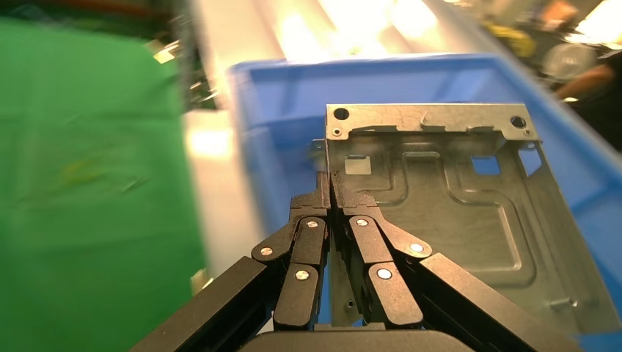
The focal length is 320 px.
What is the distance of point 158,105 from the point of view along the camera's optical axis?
67.3 cm

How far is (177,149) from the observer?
24.30 inches

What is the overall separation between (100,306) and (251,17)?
1.491ft

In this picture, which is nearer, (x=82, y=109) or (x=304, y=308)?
(x=304, y=308)

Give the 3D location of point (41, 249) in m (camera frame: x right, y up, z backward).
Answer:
(-0.372, -0.096, -0.433)

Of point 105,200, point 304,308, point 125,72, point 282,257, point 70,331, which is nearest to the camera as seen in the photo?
point 304,308

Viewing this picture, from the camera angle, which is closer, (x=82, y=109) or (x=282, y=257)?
(x=282, y=257)

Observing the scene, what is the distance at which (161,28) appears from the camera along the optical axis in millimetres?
2149

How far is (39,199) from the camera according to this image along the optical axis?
472mm

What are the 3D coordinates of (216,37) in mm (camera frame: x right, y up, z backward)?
(-128, 189, -421)

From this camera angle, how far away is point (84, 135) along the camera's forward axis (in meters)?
0.565

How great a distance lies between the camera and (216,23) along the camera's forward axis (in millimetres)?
440

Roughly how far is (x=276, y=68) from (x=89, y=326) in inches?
15.60

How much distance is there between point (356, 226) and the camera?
0.112 metres

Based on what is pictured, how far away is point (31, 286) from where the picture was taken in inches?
15.94

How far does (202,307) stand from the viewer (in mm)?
78

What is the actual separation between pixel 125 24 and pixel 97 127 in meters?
1.938

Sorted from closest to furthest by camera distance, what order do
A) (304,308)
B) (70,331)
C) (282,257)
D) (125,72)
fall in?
(304,308)
(282,257)
(70,331)
(125,72)

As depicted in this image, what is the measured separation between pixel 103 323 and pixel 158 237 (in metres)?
0.134

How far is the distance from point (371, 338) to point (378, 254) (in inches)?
1.35

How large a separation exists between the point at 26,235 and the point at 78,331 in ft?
0.520

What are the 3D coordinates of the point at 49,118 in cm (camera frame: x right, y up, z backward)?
(-46.6, 10.8, -56.0)

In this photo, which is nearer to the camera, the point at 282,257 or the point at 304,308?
the point at 304,308
